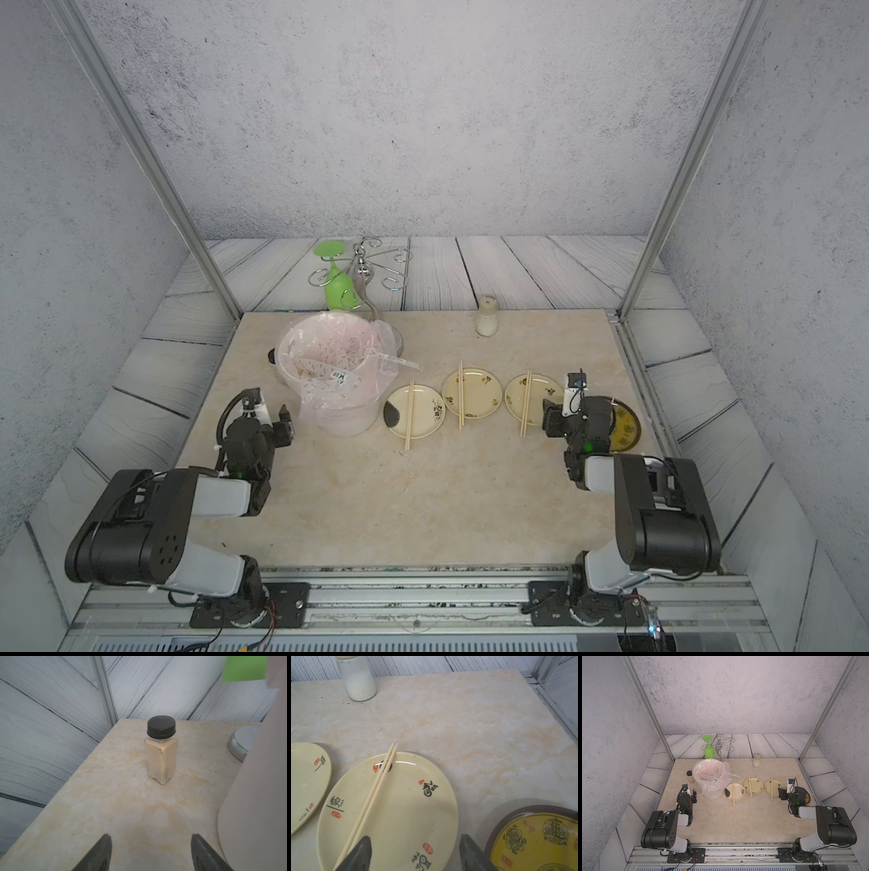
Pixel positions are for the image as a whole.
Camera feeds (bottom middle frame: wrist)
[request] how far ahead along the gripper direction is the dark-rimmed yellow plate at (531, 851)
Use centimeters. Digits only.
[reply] 2.4
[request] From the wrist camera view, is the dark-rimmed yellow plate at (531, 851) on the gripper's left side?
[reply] no
